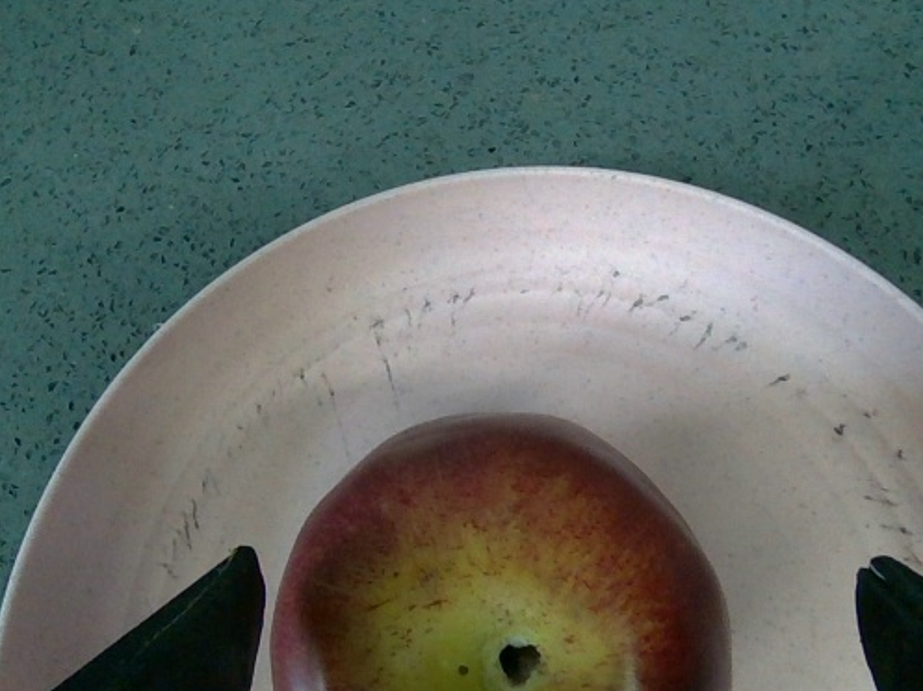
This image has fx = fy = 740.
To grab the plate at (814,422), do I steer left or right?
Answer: The answer is right.
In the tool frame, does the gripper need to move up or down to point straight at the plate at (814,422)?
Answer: The gripper should go down.
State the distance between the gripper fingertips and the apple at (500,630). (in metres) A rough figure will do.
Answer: Around 0.01 m to the apple at (500,630).
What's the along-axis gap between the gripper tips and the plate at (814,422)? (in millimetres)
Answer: The plate at (814,422) is 78 mm ahead.
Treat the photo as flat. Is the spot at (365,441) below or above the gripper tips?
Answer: In the photo, the spot at (365,441) is above the gripper tips.
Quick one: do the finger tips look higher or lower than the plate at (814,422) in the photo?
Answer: In the photo, the finger tips appear lower than the plate at (814,422).
